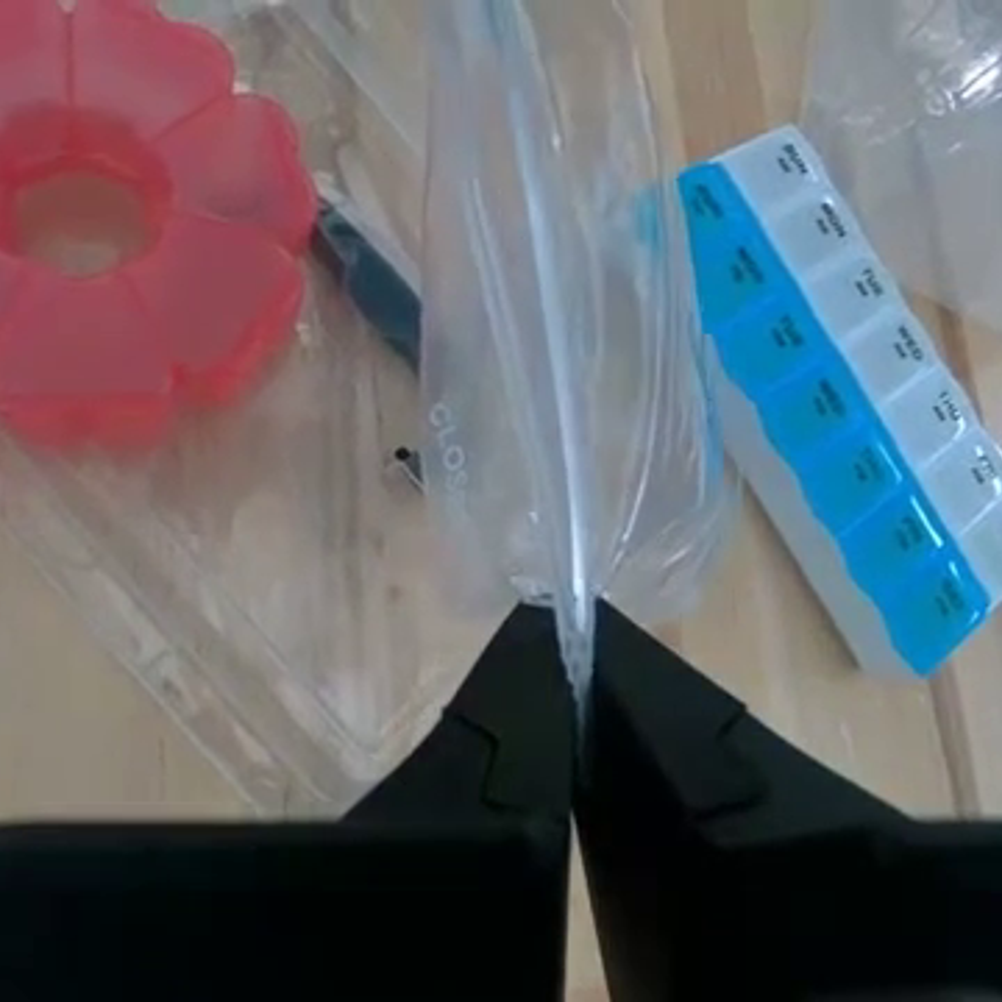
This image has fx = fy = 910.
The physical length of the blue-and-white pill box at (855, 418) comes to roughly 0.19 m.
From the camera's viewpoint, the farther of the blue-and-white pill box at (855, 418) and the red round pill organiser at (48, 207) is the blue-and-white pill box.
